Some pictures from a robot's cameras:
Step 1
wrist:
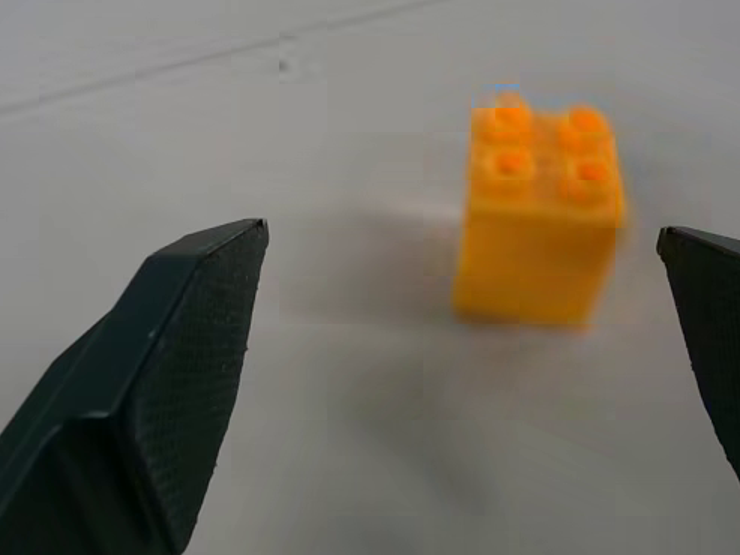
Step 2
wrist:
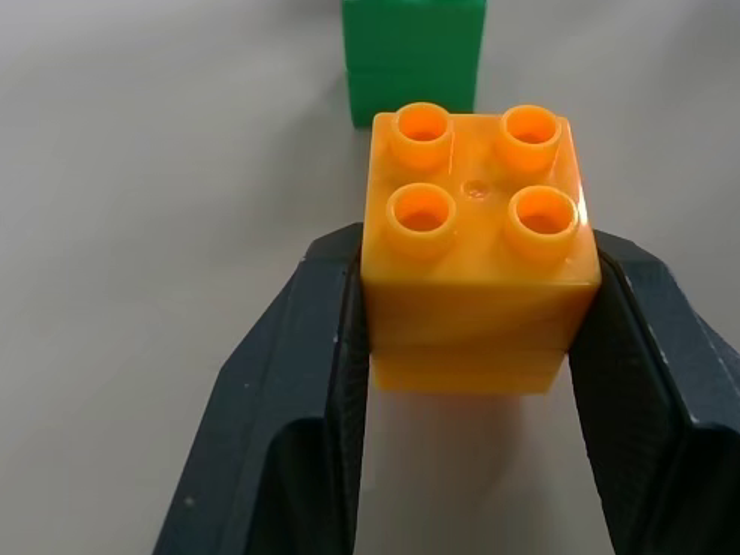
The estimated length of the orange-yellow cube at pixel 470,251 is 0.046 metres.
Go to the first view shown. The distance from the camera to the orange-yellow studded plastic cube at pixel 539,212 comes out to 0.117 metres.
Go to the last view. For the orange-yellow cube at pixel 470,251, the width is 0.031 metres.
